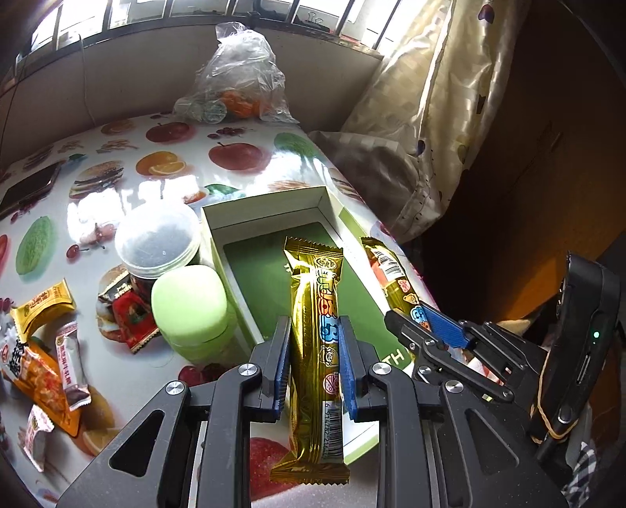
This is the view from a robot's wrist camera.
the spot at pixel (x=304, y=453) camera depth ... 7.8 centimetres
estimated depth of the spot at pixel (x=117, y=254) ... 18.5 centimetres
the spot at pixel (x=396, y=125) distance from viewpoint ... 57.8 centimetres
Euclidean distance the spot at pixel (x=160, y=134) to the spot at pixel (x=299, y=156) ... 25.4 centimetres
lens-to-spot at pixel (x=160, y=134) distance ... 31.4 centimetres
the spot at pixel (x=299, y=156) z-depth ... 36.1 centimetres
